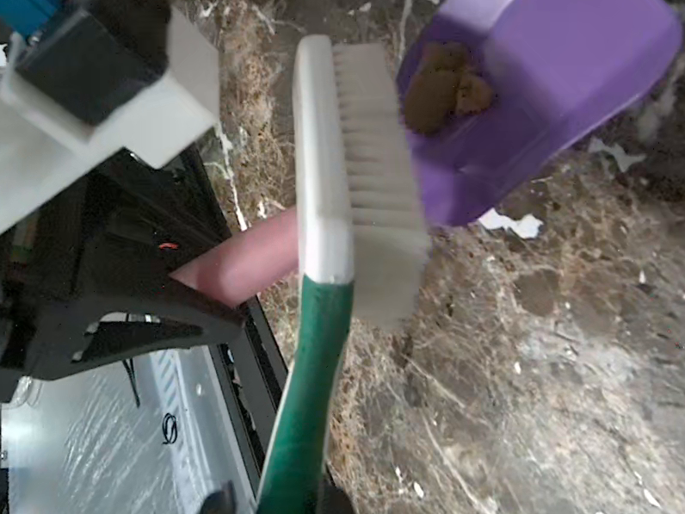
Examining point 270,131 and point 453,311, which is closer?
point 453,311

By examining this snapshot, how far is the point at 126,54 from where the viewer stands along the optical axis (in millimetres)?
129

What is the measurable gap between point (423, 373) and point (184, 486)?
0.665ft

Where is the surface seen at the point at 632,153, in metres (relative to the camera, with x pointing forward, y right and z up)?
(0.201, 0.092, 0.033)

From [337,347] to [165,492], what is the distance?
0.326 m

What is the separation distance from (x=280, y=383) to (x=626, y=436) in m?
0.175

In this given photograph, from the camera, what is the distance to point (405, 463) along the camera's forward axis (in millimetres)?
255

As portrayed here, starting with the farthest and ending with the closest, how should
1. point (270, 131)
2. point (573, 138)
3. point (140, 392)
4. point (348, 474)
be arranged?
point (140, 392) > point (270, 131) > point (348, 474) > point (573, 138)

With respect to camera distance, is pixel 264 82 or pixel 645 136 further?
pixel 264 82

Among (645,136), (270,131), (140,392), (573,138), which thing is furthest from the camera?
(140,392)

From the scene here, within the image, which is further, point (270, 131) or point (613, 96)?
point (270, 131)

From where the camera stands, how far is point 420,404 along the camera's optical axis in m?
0.253

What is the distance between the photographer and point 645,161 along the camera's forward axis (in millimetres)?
198

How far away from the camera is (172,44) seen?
0.142 metres

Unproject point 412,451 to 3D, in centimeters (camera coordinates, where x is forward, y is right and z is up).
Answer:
(25.3, 2.6, -7.2)

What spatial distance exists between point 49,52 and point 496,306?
0.577 ft

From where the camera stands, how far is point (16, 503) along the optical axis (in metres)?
0.653

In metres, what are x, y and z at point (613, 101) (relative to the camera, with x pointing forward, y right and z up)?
(0.162, 0.071, 0.040)

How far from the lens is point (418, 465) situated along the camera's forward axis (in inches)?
9.85

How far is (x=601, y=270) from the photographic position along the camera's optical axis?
20.5 centimetres

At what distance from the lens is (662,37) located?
0.156m

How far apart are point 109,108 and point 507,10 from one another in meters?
0.122

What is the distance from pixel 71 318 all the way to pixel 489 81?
153 millimetres
